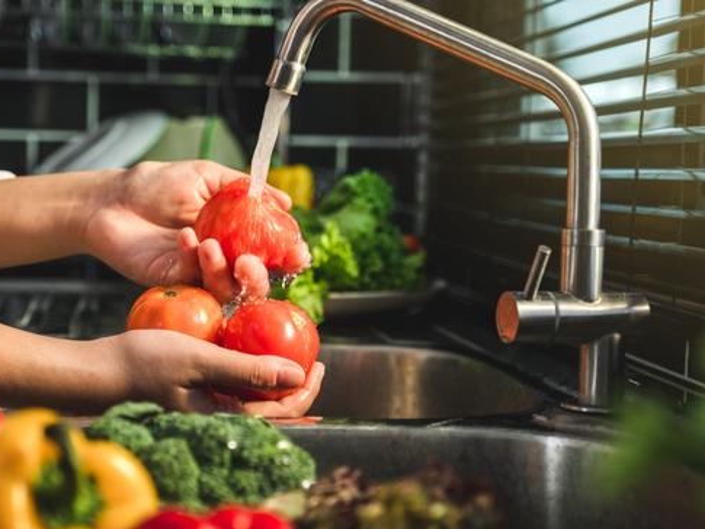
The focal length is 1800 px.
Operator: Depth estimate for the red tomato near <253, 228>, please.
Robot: The camera is 1.14 m from the red tomato near <253, 228>.
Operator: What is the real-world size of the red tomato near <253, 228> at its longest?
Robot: 0.08 m, roughly.
